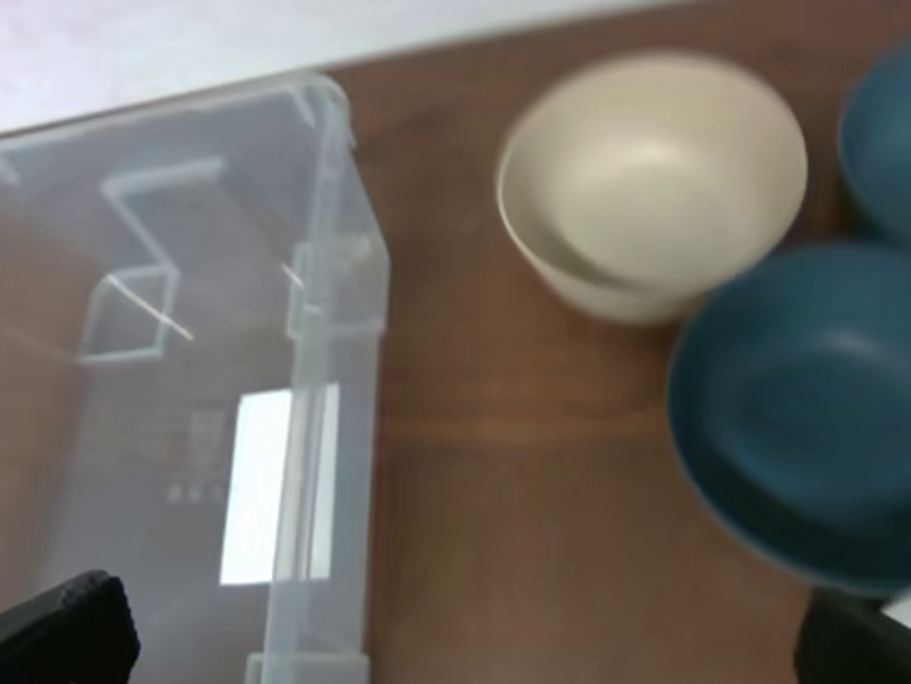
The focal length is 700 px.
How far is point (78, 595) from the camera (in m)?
0.084
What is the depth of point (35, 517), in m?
0.450
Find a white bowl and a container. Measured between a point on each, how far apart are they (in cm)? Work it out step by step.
White bowl: pixel (654, 161), depth ≈ 46.1 cm
Container: pixel (125, 352), depth ≈ 50.4 cm
Gap across the image ≈ 39.3 cm
Depth gap = 50.4 - 46.1 = 4.3 cm
Straight-line distance = √(gap across the image² + depth gap²) = √(39.3² + 4.3²) = 39.5 cm
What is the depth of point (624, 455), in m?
0.391
